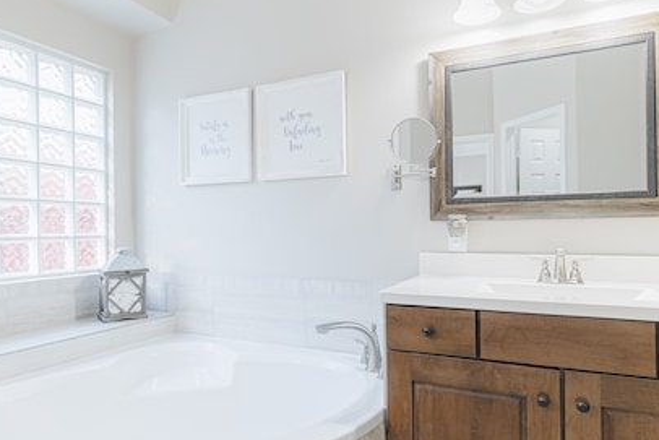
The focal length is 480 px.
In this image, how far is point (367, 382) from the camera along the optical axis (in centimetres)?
184

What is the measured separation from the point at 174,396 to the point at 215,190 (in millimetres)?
1061

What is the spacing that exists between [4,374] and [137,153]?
1.42m

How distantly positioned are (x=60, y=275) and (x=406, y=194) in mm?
1819

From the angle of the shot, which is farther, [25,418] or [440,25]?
[440,25]

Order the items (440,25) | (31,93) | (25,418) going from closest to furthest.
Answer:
(25,418), (440,25), (31,93)

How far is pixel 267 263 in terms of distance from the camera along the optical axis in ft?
7.97

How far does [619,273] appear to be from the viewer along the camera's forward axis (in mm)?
1732

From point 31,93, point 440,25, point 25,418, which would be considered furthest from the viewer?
point 31,93

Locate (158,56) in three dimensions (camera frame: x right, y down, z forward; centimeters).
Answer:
(-99, -94, 280)

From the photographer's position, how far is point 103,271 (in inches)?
99.0

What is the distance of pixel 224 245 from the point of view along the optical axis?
101 inches

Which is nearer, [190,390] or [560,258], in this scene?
[560,258]

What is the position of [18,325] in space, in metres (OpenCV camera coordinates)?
(-1.47, 0.50, 2.25)

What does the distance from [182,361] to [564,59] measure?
2.09 meters

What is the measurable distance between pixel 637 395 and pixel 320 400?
45.3 inches

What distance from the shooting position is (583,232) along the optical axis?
1.81 meters

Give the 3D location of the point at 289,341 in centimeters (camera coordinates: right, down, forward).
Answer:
(-20, 60, 235)

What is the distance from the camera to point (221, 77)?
2.57 meters

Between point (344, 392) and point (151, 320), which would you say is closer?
point (344, 392)

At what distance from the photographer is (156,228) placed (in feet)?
9.15

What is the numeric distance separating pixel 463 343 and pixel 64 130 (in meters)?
2.28

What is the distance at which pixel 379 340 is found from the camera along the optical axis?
6.80ft
